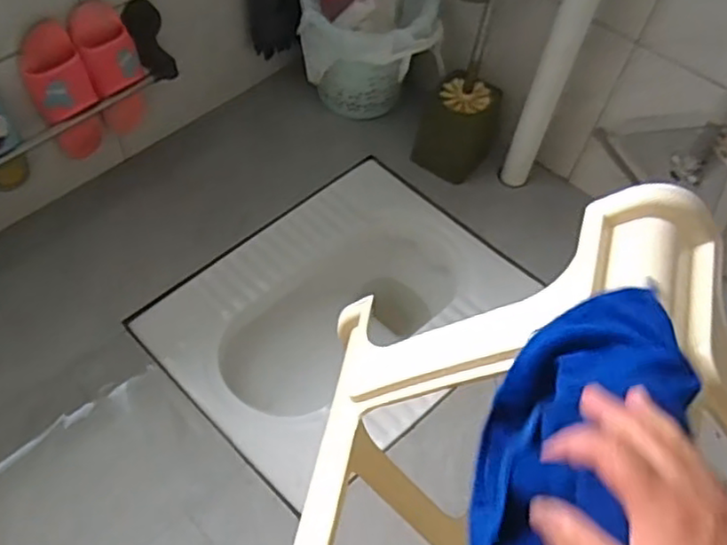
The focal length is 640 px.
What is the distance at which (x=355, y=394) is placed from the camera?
61.3 cm

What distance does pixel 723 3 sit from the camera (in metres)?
0.938

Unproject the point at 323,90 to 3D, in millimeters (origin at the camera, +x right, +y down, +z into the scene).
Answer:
(-86, -351, 1304)

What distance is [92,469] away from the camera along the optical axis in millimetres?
874

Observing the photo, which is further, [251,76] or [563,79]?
[251,76]

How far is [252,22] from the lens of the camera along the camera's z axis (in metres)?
1.244

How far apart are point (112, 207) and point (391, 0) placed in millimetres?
633

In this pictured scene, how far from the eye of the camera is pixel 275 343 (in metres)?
1.067

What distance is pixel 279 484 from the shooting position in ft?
2.892

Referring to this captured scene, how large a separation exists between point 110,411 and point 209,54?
0.658m

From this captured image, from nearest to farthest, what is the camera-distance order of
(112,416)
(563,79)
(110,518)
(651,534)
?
1. (651,534)
2. (110,518)
3. (112,416)
4. (563,79)

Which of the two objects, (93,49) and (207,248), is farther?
(207,248)

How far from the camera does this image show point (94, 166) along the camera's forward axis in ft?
3.766

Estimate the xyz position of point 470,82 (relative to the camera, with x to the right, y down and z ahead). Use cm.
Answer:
(17.9, -32.5, 119.3)

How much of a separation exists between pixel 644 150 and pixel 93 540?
1039 millimetres

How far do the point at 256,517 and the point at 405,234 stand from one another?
591 mm

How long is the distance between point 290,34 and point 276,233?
15.21 inches

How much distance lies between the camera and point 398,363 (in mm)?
604

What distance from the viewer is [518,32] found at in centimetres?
115.2

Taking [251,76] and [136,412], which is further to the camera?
[251,76]

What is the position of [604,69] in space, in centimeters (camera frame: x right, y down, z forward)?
(37.7, -31.6, 111.4)

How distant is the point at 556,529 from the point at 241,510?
0.613 m

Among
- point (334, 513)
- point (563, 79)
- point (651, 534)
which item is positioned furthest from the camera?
point (563, 79)
